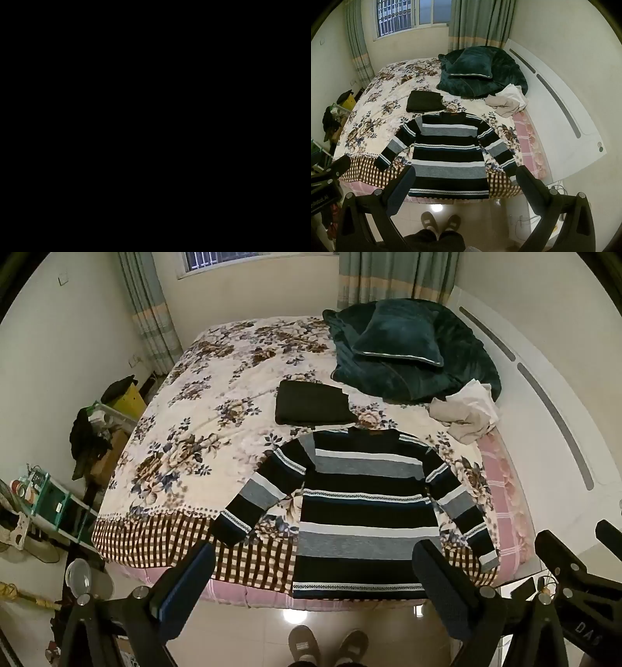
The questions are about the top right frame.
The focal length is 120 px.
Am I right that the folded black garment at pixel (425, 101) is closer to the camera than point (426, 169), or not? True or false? false
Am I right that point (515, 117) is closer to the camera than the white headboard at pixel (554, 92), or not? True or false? false
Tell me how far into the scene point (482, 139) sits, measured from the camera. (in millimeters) 792
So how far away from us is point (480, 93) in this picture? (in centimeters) 99.8
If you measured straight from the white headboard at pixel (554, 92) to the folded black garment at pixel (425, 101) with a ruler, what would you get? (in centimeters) 108.2
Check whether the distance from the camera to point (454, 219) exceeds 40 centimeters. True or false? true
